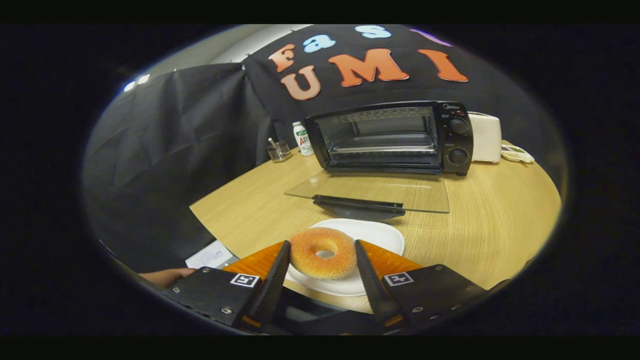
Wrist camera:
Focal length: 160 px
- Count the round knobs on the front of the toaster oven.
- Two knobs
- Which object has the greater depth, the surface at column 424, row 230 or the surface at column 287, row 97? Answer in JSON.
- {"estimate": "surface at column 287, row 97"}
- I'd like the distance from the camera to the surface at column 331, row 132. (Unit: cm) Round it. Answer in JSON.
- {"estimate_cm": 43}
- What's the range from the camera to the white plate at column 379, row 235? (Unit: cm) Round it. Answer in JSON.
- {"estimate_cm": 21}
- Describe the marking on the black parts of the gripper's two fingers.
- Each one has a square black-and-white marker tag on it.
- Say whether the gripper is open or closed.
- The gripper is open, with its two fingers apart.
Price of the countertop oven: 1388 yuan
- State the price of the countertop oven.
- The countertop oven costs 1388 yuan.
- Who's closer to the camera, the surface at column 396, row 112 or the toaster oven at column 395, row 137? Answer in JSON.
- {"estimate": "surface at column 396, row 112"}
